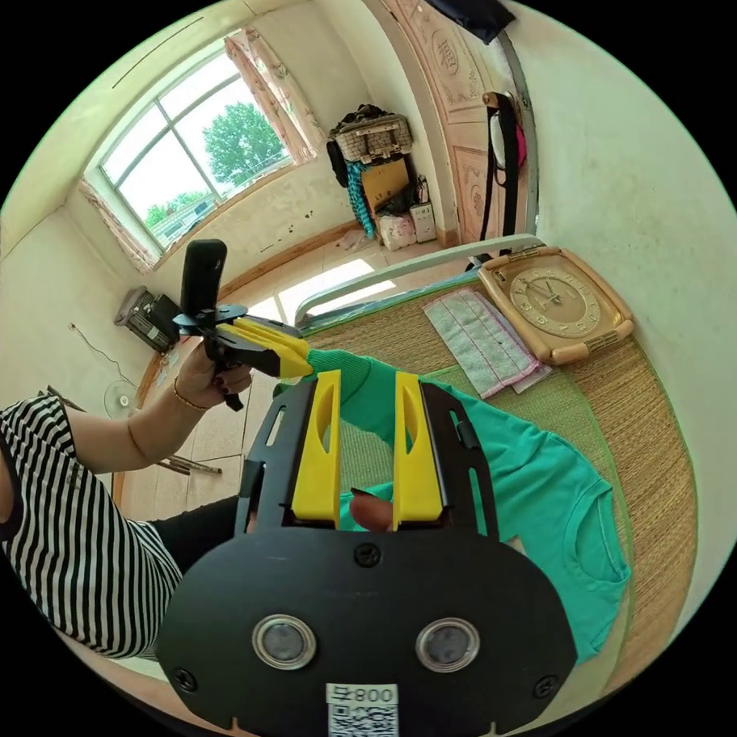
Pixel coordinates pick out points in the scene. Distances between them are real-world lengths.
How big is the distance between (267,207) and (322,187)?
1.977 ft

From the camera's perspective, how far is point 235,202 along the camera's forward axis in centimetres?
177.3

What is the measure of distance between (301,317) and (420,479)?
21.84 inches

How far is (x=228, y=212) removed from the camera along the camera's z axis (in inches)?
72.67

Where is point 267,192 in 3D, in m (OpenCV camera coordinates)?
(-1.009, -1.775, 1.753)

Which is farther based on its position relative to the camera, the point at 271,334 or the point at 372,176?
the point at 372,176

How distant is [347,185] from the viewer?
4.902 ft

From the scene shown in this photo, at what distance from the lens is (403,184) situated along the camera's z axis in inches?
53.56

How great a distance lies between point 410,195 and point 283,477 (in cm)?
189.4

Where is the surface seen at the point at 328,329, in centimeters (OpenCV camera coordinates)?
(-9.9, -9.8, 55.3)

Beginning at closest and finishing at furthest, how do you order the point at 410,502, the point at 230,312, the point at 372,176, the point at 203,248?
the point at 410,502, the point at 203,248, the point at 230,312, the point at 372,176

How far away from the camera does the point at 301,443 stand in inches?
3.01

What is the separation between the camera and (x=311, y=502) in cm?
5.9

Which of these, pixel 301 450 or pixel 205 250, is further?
pixel 205 250

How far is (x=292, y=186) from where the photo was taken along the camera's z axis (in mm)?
1740

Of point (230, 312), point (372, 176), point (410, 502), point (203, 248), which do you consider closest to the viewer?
point (410, 502)

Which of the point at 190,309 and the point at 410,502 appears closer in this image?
the point at 410,502

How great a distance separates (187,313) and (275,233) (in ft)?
8.334

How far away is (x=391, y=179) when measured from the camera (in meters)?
1.325

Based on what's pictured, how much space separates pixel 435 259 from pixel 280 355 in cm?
55.8

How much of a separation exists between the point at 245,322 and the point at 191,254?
8.5cm

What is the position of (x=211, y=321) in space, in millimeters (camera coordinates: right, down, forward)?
(-150, -47, 184)

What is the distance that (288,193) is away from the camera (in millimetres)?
1796
